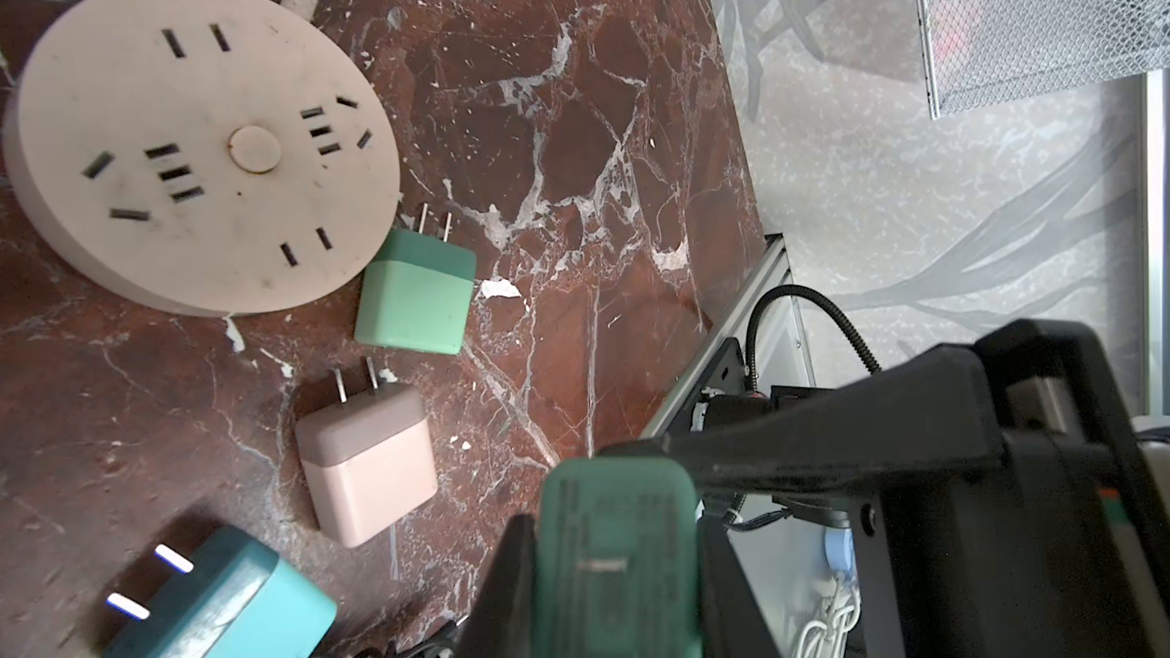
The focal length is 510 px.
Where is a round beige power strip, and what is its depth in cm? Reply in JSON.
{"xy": [200, 152], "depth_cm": 15.6}
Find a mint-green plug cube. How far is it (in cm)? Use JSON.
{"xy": [421, 273], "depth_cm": 21.6}
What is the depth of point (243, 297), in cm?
16.2
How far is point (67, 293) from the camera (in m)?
0.15
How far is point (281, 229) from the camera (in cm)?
17.3
